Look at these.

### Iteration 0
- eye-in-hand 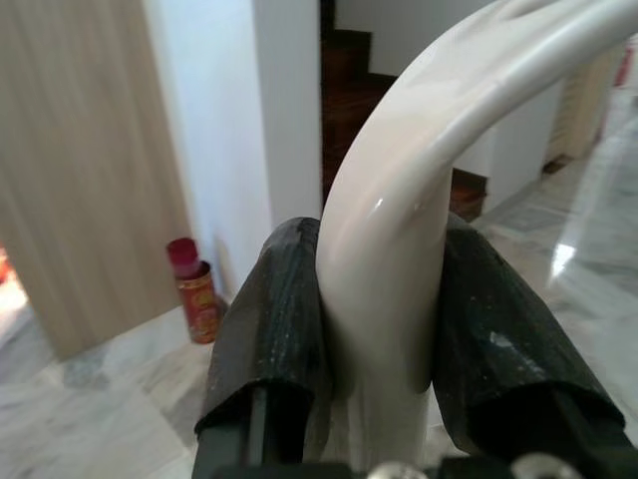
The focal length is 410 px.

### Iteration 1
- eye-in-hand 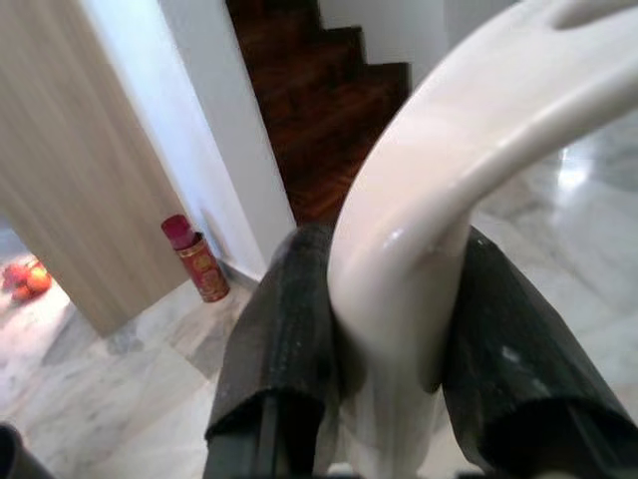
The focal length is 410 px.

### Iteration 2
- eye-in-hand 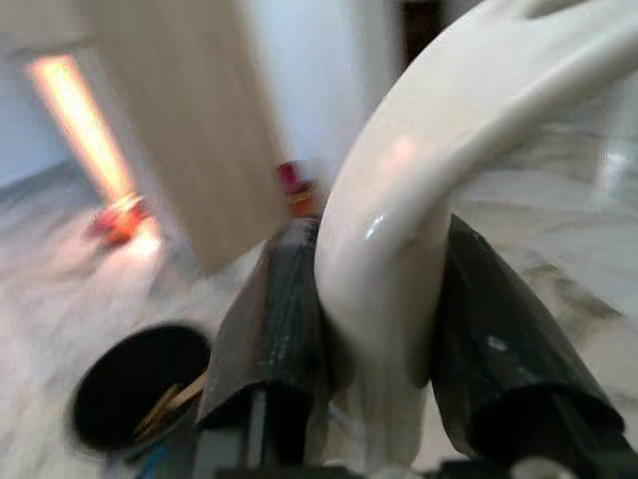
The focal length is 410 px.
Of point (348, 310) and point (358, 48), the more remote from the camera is point (358, 48).
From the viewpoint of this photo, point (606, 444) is 8 centimeters away.
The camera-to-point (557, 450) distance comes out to 8 centimeters.
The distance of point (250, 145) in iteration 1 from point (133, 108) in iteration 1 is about 45 centimeters.
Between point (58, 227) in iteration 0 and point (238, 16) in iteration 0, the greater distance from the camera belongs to point (58, 227) in iteration 0.
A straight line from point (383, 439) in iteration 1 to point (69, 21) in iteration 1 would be 128 centimeters long.
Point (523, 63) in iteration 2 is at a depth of 8 centimeters.
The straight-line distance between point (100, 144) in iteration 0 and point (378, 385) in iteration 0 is 105 centimeters.
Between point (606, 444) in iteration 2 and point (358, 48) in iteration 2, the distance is 99 centimeters.
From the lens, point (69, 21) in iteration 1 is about 103 centimeters away.
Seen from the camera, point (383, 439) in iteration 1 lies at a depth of 8 centimeters.
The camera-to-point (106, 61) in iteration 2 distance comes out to 99 centimeters.
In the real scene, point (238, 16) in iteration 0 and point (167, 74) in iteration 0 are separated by 31 centimeters, point to point.
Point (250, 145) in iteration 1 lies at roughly 99 centimeters from the camera.
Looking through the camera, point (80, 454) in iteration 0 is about 86 centimeters away.
